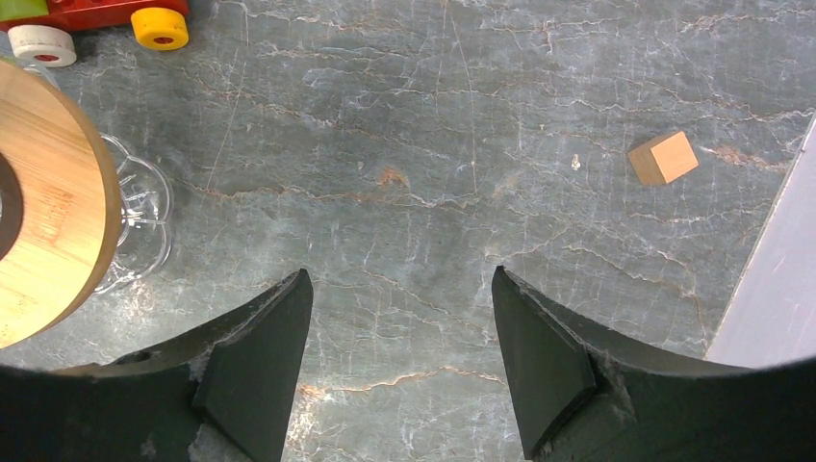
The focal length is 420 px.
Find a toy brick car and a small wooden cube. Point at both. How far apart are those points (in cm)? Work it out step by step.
Toy brick car: pixel (38, 21), depth ≈ 22.1 cm
Small wooden cube: pixel (664, 159), depth ≈ 26.0 cm
Offset in the image plane ≈ 36.6 cm
Depth offset = 26.0 - 22.1 = 3.9 cm
Total distance = √(offset in the image plane² + depth offset²) = √(36.6² + 3.9²) = 36.8 cm
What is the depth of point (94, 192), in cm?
16.2
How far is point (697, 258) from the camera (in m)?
0.293
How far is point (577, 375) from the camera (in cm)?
7.6
